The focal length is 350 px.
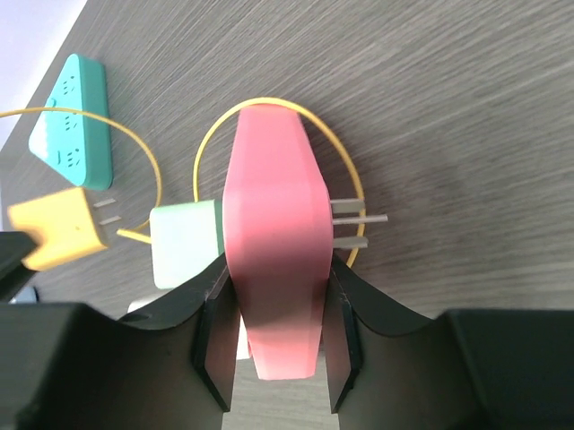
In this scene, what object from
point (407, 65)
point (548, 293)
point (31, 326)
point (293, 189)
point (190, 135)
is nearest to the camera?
point (31, 326)

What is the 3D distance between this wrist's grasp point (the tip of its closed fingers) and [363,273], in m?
0.058

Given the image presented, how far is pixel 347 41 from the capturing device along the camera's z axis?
0.632 feet

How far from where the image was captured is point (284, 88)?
22.3 cm

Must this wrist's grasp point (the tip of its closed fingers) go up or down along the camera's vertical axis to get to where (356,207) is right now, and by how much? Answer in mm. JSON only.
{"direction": "up", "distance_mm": 21}

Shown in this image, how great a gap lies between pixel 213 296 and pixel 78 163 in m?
0.351

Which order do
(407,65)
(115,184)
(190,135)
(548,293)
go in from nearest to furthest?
(548,293), (407,65), (190,135), (115,184)

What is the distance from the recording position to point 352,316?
80 millimetres

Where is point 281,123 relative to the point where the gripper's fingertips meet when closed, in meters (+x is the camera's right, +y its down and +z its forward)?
(0.000, -0.058, 0.004)

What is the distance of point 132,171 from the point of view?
0.355 metres

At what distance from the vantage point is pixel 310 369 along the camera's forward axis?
0.161m

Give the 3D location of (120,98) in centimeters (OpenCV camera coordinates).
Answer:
(-17.9, -12.5, 37.3)

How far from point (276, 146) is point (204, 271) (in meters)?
0.052

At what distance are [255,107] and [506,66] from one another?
114mm

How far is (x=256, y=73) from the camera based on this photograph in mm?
239

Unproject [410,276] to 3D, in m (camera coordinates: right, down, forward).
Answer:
(0.059, 0.030, 0.170)

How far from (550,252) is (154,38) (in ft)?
1.139

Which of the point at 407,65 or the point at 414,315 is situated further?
the point at 407,65

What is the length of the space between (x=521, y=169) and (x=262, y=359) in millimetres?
134

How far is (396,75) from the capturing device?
0.574 ft

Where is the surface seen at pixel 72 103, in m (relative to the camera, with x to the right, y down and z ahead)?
(-0.235, -0.121, 0.378)

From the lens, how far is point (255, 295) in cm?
11.2

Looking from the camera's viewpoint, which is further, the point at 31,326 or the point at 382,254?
the point at 382,254

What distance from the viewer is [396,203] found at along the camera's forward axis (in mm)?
175

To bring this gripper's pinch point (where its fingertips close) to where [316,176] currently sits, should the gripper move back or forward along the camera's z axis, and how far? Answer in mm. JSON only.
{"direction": "back", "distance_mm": 40}

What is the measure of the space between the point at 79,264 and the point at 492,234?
18.66 inches

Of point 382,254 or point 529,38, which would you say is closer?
point 529,38
